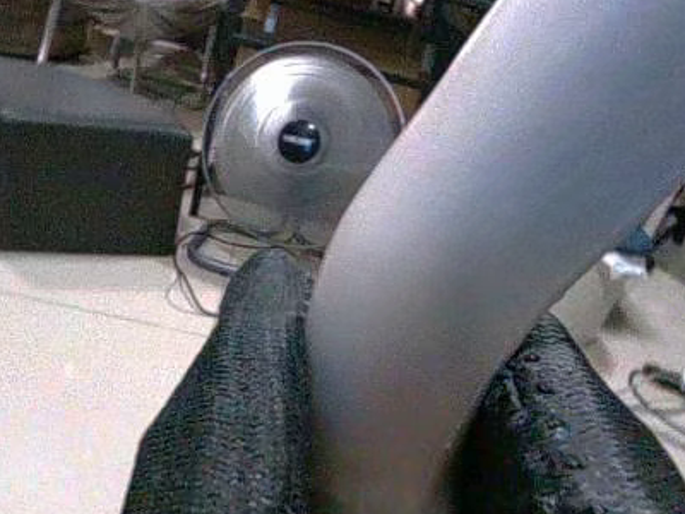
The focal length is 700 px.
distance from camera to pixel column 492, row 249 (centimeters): 6.3
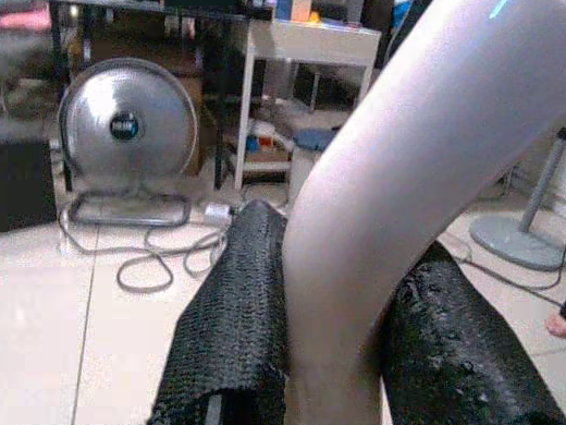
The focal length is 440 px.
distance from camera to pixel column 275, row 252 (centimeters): 7.6
